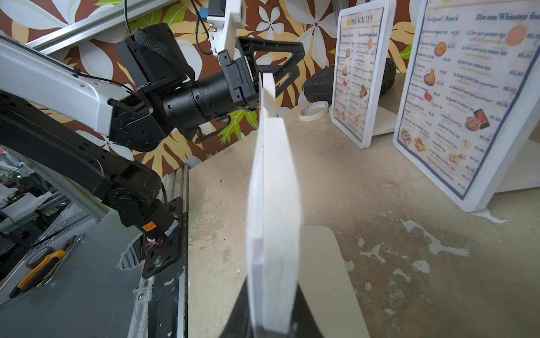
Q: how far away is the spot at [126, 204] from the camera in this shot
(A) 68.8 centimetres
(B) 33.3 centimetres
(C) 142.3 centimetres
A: (B)
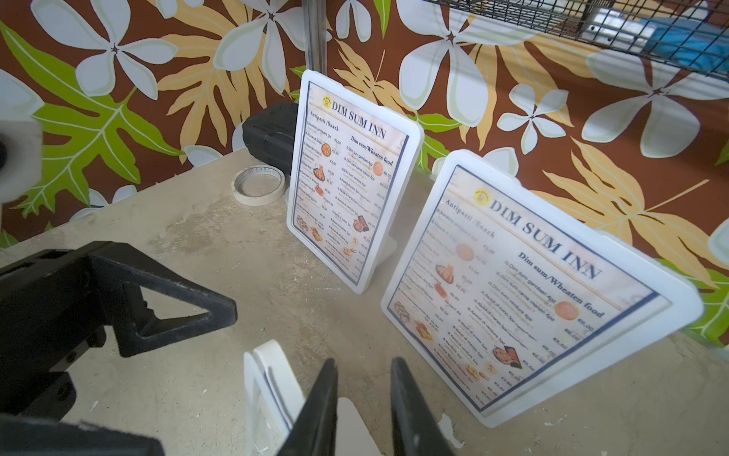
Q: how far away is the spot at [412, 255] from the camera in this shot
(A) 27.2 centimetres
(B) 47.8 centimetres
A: (A)
